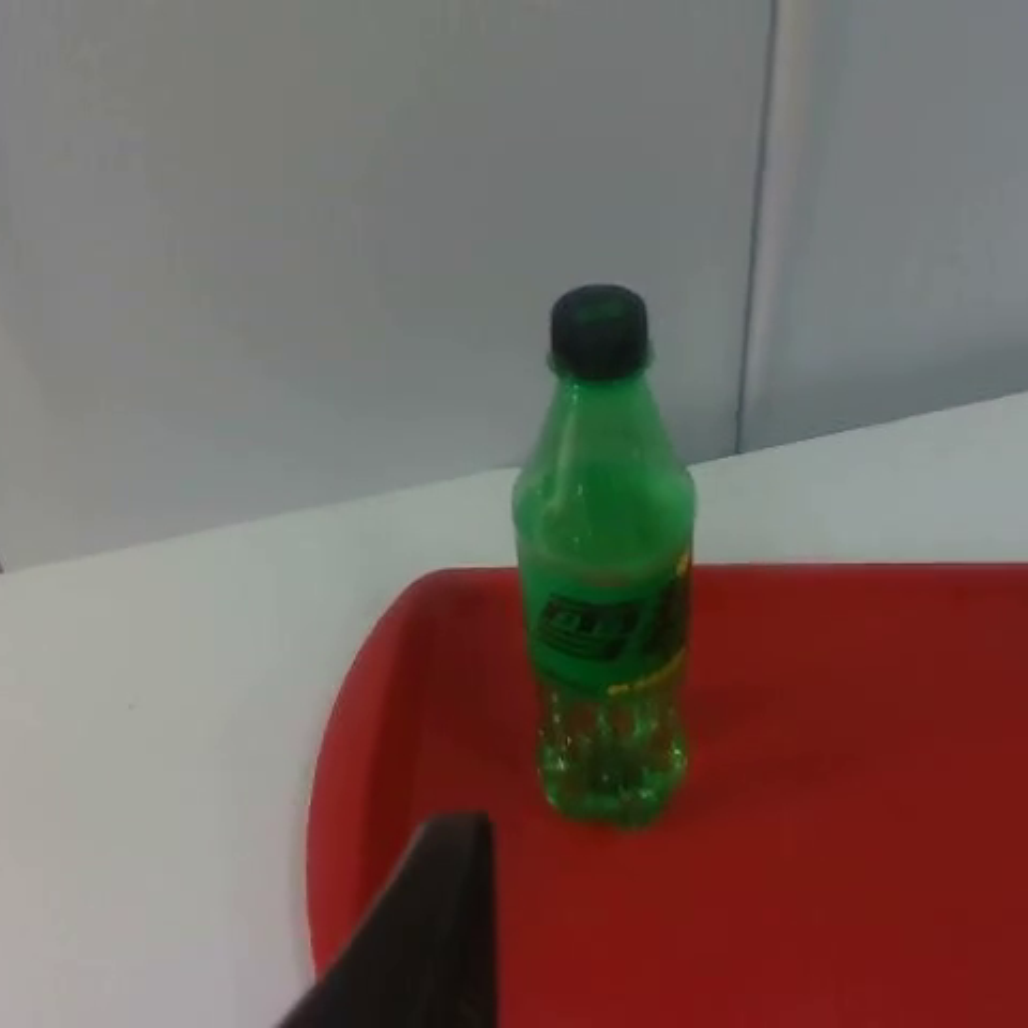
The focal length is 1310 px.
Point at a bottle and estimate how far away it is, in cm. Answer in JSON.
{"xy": [600, 491], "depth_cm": 41.1}
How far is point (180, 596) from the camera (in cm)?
64.2
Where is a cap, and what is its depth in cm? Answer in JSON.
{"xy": [600, 343], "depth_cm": 37.4}
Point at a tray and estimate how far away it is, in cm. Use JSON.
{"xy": [939, 814], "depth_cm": 52.7}
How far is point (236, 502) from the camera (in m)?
0.67
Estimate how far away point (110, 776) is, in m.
0.57
